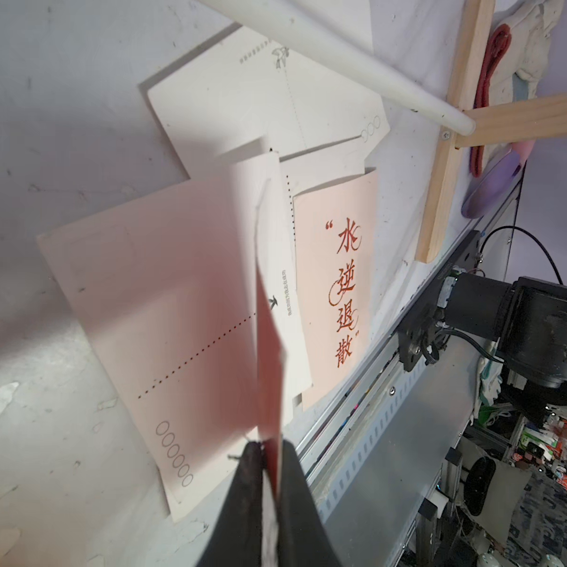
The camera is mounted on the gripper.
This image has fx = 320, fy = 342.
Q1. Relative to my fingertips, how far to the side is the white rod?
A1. right: 0.1 centimetres

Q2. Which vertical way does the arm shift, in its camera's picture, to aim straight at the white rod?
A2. up

